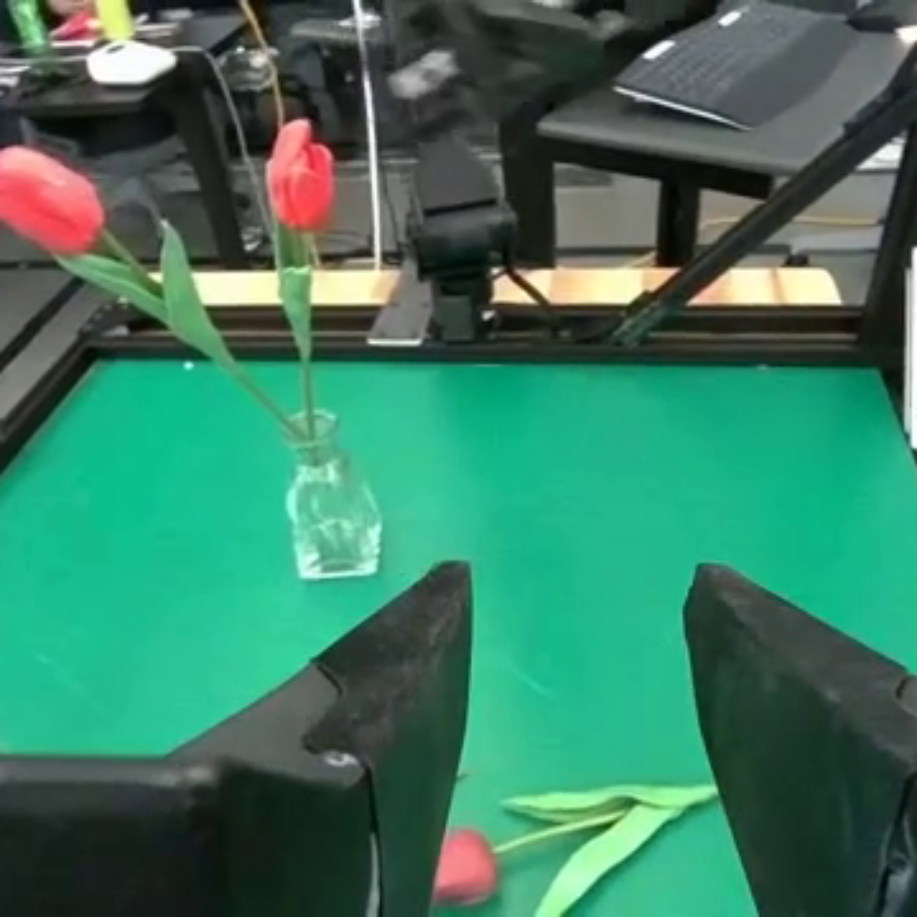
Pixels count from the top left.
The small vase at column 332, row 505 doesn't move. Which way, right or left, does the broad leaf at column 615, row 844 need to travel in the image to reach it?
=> left
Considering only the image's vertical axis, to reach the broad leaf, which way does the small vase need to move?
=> down
